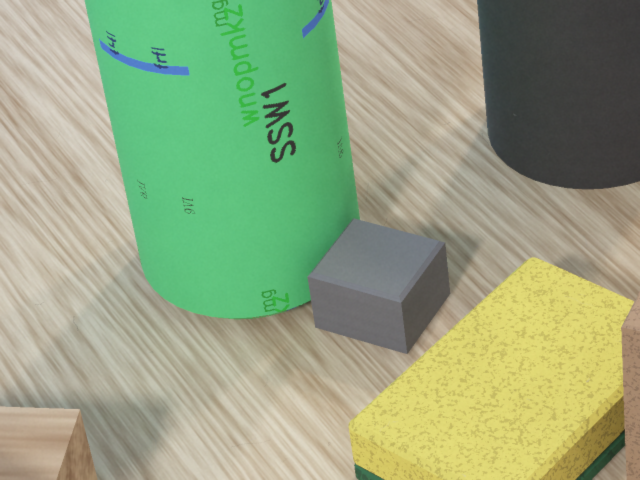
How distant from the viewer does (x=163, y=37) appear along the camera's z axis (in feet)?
2.23

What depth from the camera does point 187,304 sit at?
0.75 meters

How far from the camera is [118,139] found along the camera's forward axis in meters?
0.73

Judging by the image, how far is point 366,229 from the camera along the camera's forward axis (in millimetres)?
748

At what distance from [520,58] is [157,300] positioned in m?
0.15

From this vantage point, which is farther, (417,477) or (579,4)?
(579,4)

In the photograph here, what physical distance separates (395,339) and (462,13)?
0.19m

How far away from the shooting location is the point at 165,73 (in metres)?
0.69

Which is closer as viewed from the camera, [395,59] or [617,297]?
[617,297]

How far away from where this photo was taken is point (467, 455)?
2.182 ft

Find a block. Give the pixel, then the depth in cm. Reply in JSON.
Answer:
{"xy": [379, 285], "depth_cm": 72.6}

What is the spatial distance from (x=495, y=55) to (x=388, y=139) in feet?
0.21

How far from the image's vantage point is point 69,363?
0.75 metres

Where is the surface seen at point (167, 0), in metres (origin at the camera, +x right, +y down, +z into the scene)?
(-0.045, -0.071, 0.670)

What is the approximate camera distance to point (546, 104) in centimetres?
77.1

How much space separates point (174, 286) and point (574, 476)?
0.512 feet

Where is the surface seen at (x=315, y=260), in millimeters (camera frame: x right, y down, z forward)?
(-1, 7, 745)

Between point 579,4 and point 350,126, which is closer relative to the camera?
point 579,4
